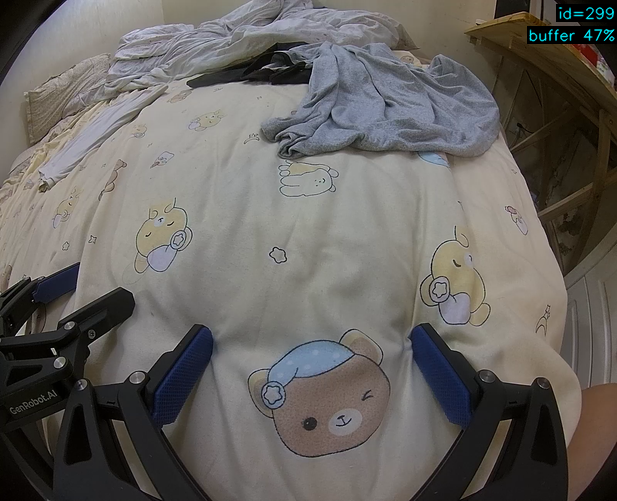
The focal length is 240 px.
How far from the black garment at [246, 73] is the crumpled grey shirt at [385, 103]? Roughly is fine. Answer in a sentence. They're about 11 inches apart.
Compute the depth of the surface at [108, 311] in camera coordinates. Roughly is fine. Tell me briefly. Close to 4 inches.
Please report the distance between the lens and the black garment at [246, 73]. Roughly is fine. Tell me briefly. About 13 inches.
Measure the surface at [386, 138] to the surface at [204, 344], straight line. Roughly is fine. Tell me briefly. approx 8 inches
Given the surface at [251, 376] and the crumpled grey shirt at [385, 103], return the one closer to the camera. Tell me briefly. Going with the surface at [251, 376].
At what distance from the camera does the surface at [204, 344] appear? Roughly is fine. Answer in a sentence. I'd estimate 4 inches.
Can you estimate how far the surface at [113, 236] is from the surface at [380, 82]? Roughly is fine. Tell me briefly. Straight line: 14 inches.
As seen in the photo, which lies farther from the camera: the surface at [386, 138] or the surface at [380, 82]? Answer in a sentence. It's the surface at [380, 82].
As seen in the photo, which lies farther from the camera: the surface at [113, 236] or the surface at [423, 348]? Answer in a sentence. I'd go with the surface at [113, 236].
